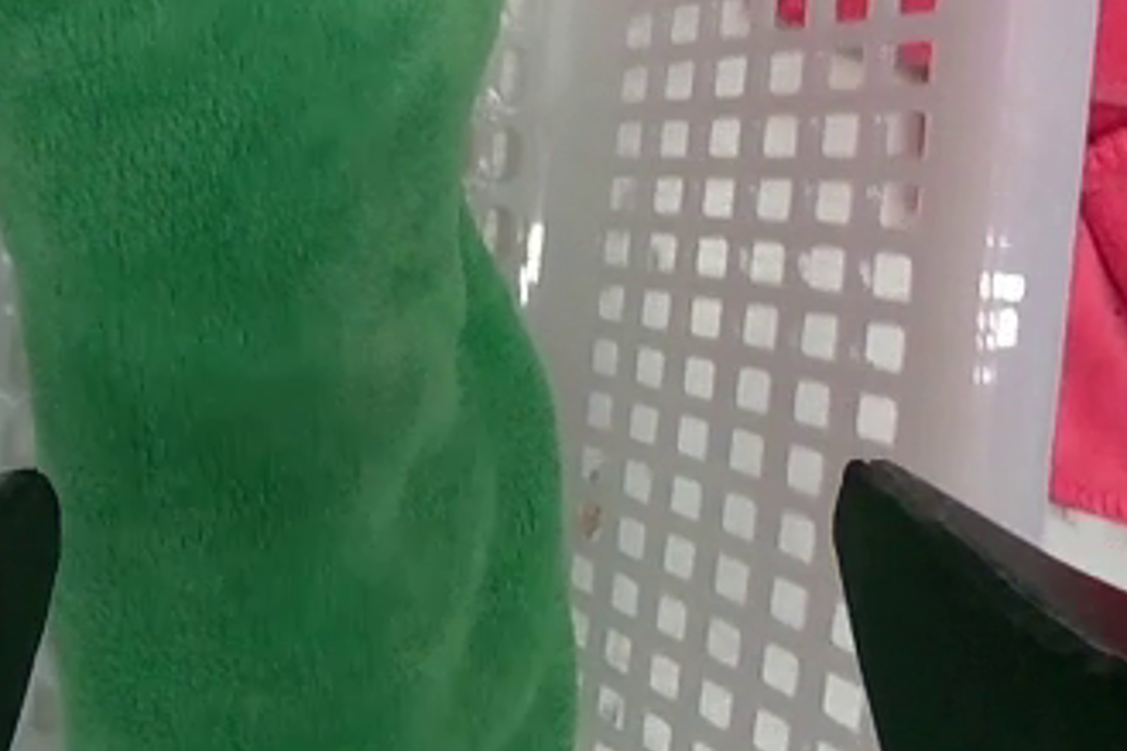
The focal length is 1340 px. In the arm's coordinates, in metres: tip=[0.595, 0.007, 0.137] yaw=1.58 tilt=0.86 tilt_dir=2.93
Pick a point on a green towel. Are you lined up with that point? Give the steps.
Green towel: pixel (282, 365)
Where the gripper would land, going straight down: (380, 421)
Error right in the picture ≈ -0.015 m
Error up in the picture ≈ 0.009 m
Picture right, in the arm's axes = (cos(yaw), sin(yaw)) = (cos(1.58), sin(1.58)) = (-0.009, 1.000)
Picture up, in the arm's axes = (-sin(yaw), cos(yaw)) = (-1.000, -0.009)
Move = error right × picture right + error up × picture up = -0.015 × (-0.009, 1.000) + 0.009 × (-1.000, -0.009) = (-0.009, -0.015) m
Goal = tip + move = (0.595, 0.007) + (-0.009, -0.015) = (0.586, -0.008) m
Length of the move = √((-0.009)² + (-0.015)²) = 0.017 m
Lined up (within 0.02 m)? 0.017 < 0.02, so yes
